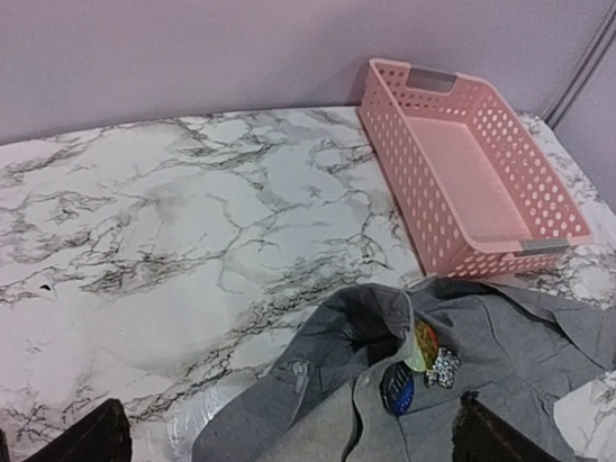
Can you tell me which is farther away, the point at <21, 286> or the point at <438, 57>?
The point at <438, 57> lies farther out.
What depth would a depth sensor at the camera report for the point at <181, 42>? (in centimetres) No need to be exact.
36 cm from the camera.
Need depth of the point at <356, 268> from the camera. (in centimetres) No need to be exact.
Roughly 36 cm.
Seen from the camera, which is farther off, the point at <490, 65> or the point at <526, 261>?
Farther: the point at <490, 65>
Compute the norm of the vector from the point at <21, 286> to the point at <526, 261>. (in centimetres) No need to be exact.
It's about 50 cm.
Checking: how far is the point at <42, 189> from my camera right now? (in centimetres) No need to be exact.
Approximately 33 cm.
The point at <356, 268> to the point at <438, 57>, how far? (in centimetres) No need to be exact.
The distance is about 35 cm.
